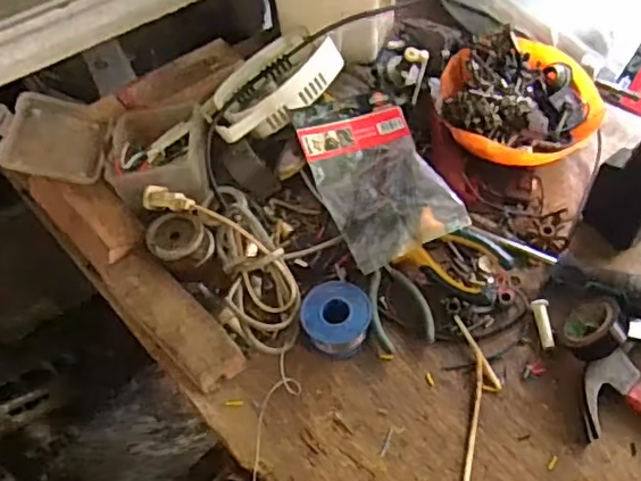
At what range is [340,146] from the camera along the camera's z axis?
603 mm

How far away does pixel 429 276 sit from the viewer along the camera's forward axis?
553 mm

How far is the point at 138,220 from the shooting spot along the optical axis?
565 millimetres

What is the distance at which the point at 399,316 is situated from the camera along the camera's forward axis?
541 millimetres

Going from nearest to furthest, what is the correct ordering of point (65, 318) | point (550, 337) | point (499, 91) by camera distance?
point (550, 337)
point (499, 91)
point (65, 318)

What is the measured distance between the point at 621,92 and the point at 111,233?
0.492 meters

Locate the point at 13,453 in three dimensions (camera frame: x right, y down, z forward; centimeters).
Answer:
(-34.4, 24.5, 79.8)

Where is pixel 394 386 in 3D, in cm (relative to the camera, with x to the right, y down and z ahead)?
(6.0, 11.5, 50.9)

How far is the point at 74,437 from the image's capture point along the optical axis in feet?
2.707

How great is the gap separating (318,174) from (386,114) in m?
0.091

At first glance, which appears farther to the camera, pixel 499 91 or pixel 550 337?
pixel 499 91

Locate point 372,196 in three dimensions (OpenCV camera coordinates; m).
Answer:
(0.046, -0.037, 0.560)

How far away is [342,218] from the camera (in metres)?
0.561

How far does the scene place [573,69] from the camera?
0.618m

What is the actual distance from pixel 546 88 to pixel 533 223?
14.0 cm

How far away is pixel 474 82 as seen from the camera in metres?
0.574

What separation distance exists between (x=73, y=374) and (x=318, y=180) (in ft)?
1.322

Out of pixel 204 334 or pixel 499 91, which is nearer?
pixel 204 334

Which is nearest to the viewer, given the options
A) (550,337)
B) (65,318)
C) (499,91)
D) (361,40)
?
(550,337)

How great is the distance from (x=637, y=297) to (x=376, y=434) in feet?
0.772

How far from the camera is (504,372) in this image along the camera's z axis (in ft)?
1.653

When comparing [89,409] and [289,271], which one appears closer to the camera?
[289,271]

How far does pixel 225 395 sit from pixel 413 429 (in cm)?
14.7
